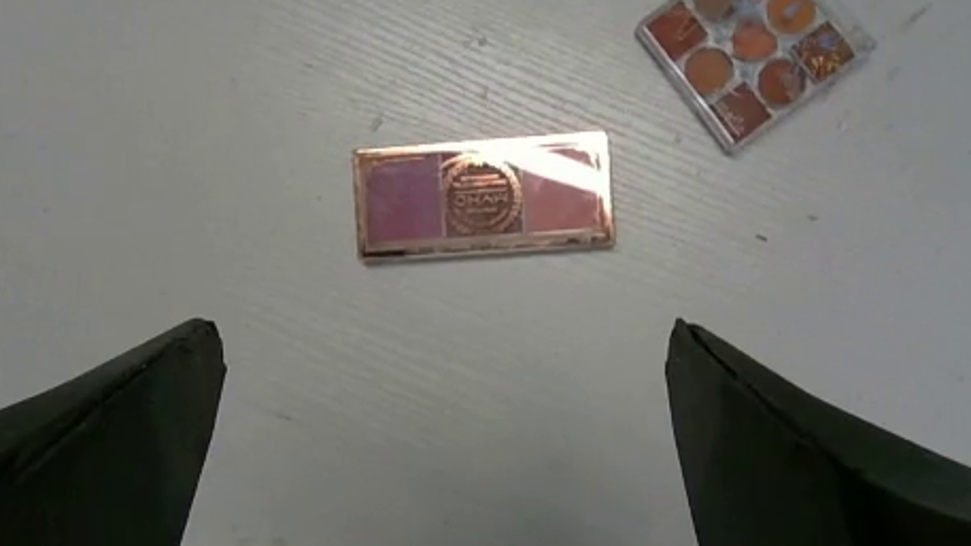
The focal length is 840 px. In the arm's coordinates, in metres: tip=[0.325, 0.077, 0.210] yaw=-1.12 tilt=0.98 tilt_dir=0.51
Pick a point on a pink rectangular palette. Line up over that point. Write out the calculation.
Pink rectangular palette: at (485, 196)
Where the gripper would land: (502, 330)
Gap right in the image ~ -0.007 m
Gap up in the image ~ 0.055 m
Image right, in the arm's axes = (cos(yaw), sin(yaw)) = (cos(-1.12), sin(-1.12)) = (0.436, -0.900)
Image up, in the arm's axes = (-sin(yaw), cos(yaw)) = (0.900, 0.436)
Move = gap right * image right + gap up * image up = -0.007 * (0.436, -0.900) + 0.055 * (0.900, 0.436) = (0.046, 0.030) m
New position = tip + move = (0.325, 0.077) + (0.046, 0.030) = (0.371, 0.107) m
Distance to move = sqrt(0.046**2 + 0.030**2) = 0.055 m
Lined up before moving (within 0.02 m)? 0.055 >= 0.02, so no
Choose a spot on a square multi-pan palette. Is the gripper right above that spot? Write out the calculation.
Square multi-pan palette: at (753, 37)
Where the gripper would land: (502, 330)
Gap right in the image ~ 0.102 m
Gap up in the image ~ 0.119 m
Image right, in the arm's axes = (cos(yaw), sin(yaw)) = (cos(-1.12), sin(-1.12)) = (0.436, -0.900)
Image up, in the arm's axes = (-sin(yaw), cos(yaw)) = (0.900, 0.436)
Move = gap right * image right + gap up * image up = 0.102 * (0.436, -0.900) + 0.119 * (0.900, 0.436) = (0.152, -0.040) m
New position = tip + move = (0.325, 0.077) + (0.152, -0.040) = (0.477, 0.037) m
Distance to move = sqrt(0.152**2 + (-0.040)**2) = 0.157 m
Lined up (within 0.02 m)? 0.157 >= 0.02, so no
